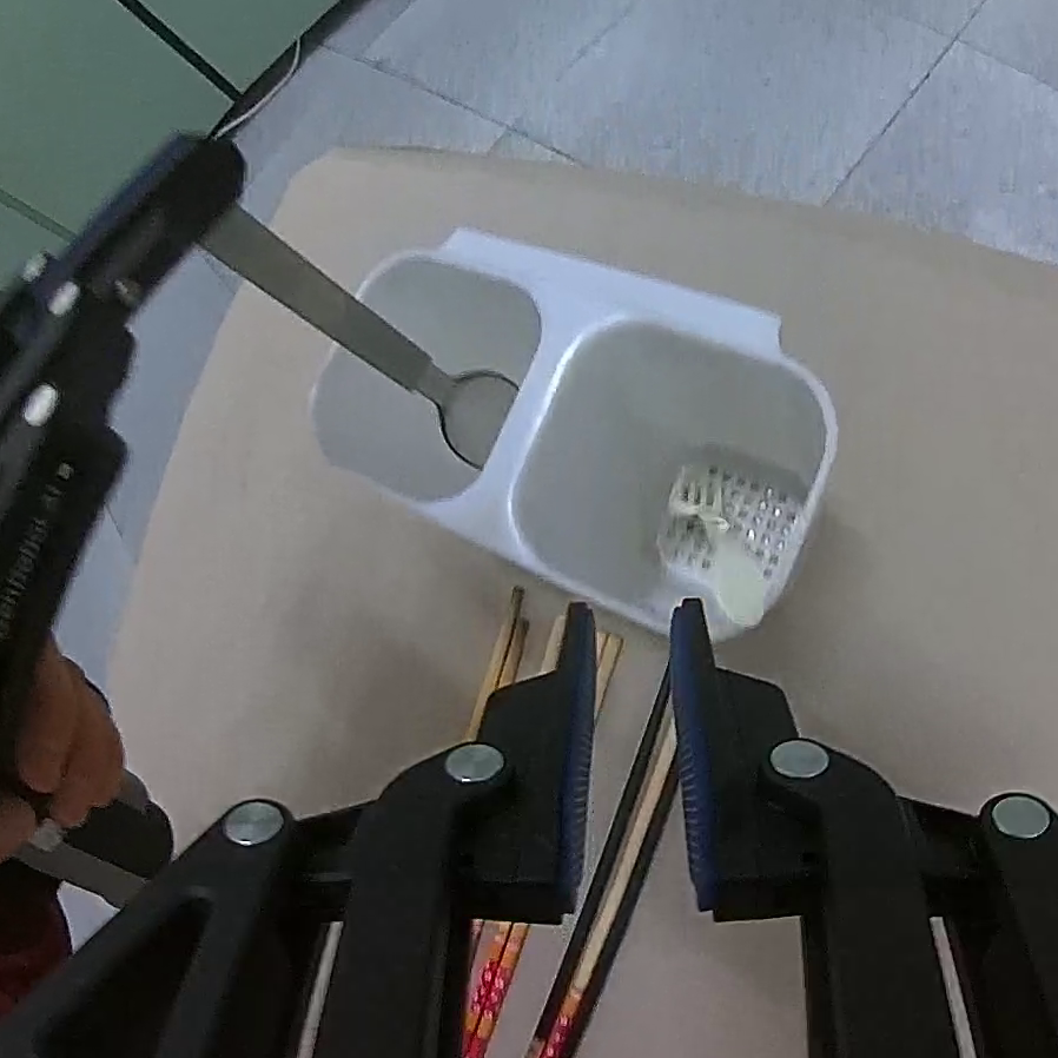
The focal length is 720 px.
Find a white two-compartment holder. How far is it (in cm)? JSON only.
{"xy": [641, 376], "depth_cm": 19.9}
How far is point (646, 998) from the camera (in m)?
0.243
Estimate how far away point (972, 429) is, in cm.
27.1
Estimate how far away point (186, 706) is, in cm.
34.8
